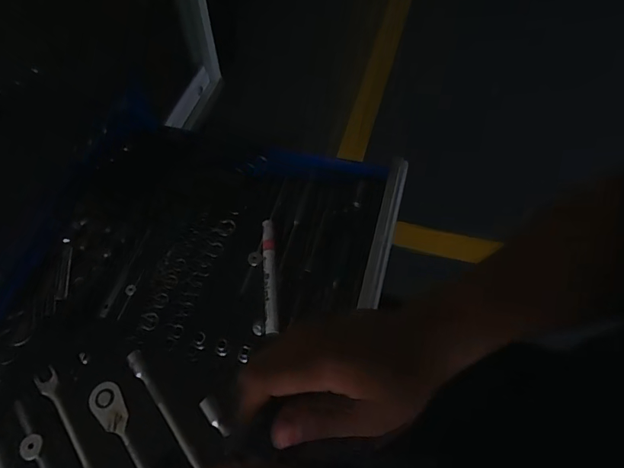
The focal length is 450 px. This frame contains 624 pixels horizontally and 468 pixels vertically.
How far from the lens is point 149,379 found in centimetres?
45.6

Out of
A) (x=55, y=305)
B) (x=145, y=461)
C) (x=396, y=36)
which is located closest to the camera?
(x=145, y=461)

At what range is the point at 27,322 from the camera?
481 millimetres

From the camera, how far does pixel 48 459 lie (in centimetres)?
41.3

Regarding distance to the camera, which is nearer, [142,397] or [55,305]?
[142,397]

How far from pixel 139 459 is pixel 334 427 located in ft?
0.846

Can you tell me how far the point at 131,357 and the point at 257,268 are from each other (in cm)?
16.8

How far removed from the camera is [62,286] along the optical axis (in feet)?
1.659

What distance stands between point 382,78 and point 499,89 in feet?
1.794

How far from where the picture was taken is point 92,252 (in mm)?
539

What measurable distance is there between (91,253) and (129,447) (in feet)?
0.768

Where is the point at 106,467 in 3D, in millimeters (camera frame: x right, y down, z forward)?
(-194, 220, 412)

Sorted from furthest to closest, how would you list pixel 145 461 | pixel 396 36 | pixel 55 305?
pixel 396 36
pixel 55 305
pixel 145 461

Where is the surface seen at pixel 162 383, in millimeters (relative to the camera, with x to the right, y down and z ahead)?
(-153, 153, 453)

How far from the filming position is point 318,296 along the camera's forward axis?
51.7cm

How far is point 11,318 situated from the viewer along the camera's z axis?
18.86 inches

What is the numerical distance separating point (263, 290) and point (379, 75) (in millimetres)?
873

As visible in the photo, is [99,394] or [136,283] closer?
[99,394]

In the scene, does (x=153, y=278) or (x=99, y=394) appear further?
(x=153, y=278)

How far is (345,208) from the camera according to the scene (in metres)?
0.581

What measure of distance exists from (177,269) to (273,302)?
0.406ft

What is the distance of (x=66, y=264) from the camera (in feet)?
1.716

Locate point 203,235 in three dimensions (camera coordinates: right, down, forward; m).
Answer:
(-0.134, 0.002, 0.546)
